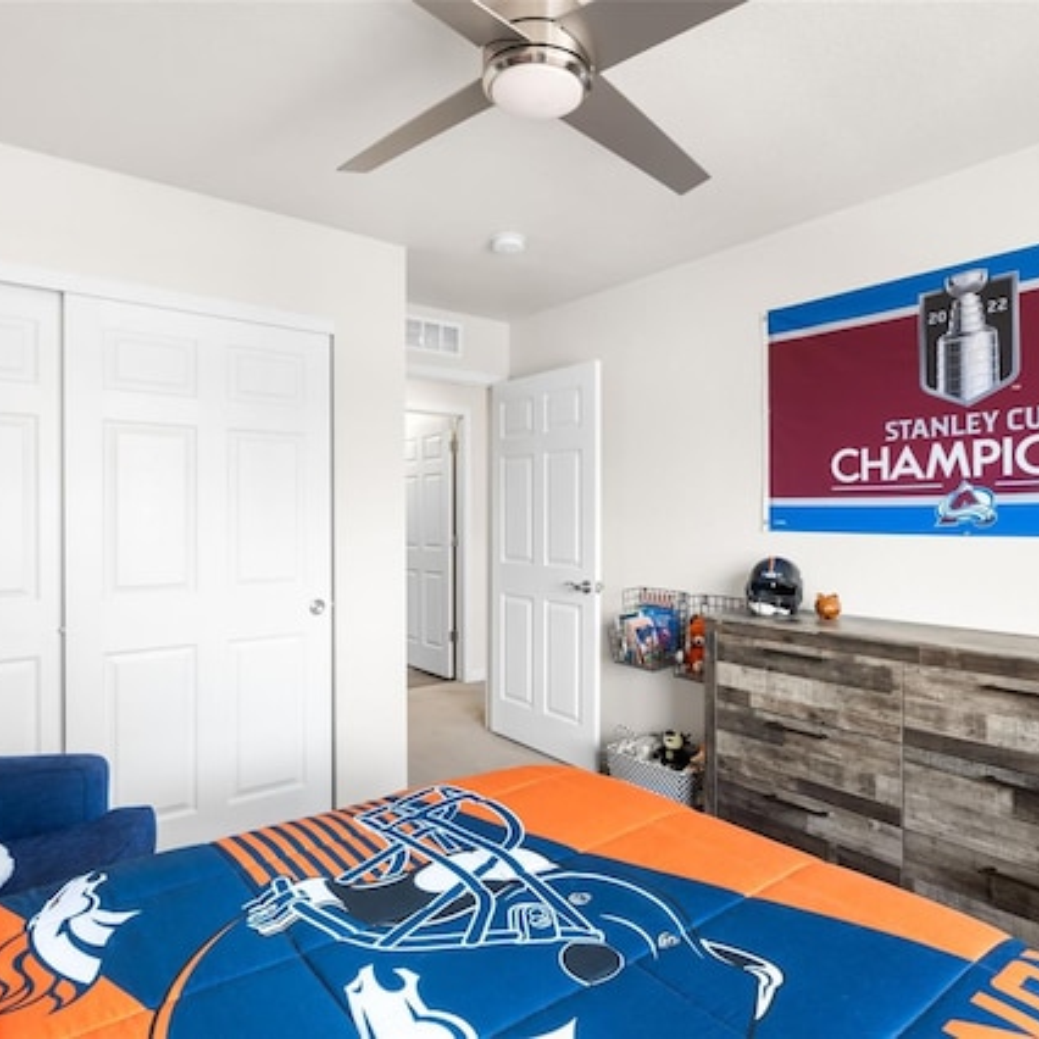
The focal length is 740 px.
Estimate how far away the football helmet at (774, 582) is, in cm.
286.7
